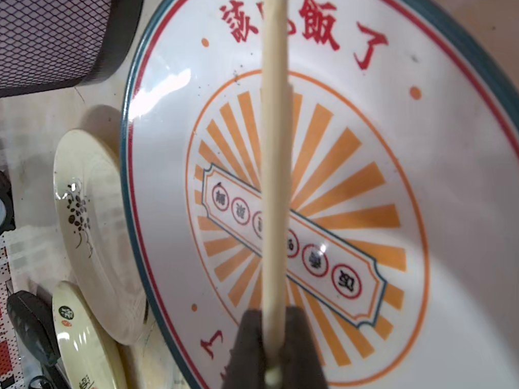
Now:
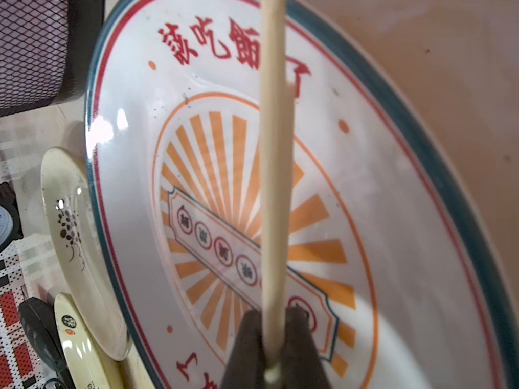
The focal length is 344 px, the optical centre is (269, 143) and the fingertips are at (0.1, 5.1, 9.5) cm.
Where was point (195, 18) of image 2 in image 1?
out of view
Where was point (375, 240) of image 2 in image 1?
[433, 202]
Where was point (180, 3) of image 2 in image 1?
out of view
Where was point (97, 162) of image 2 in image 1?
[132, 139]
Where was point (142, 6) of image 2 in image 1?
out of view
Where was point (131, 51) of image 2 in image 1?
[185, 28]
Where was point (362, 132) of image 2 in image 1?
[437, 97]
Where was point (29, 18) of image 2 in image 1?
out of view
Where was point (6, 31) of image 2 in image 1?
[51, 6]
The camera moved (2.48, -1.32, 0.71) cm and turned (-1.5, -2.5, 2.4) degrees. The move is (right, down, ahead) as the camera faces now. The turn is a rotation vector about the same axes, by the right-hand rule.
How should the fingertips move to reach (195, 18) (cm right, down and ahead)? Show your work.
In image 1: out of view, so can't triangulate
Estimated depth ~ 10.9 cm
Right of the camera ~ -2.4 cm
Down from the camera ~ -3.7 cm
From the fingertips = (right, down, depth) - fingertips = (-2.4, -3.7, 10.9) - (0.1, 5.1, 9.5) = (-2.5, -8.8, 1.4) cm
Would closing now pinch that exact spot? no
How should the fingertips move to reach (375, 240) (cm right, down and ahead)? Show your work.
In image 1: (433, 202)
Lens distortion: small
With the camera's turn undone = (433, 202) rotated by (1.5, 2.5, -2.4) degrees = (453, 187)
Parallax in x = 453 - 375 = 78 px
Pixels from centre = 453 - 269 = 184 px
Depth = (focal length * move right - pixels from centre * move ahead) / parallax = (344 * 2.48 - 184 * 0.71) / 78 = (853.12 - 130.64) / 78 = 722.48 / 78 = 9.3 cm
Right of the camera ~ 2.8 cm
Down from the camera ~ 2.4 cm
From the fingertips = (right, down, depth) - fingertips = (2.8, 2.4, 9.3) - (0.1, 5.1, 9.5) = (2.7, -2.7, -0.2) cm
Would closing now pinch that exact spot? no
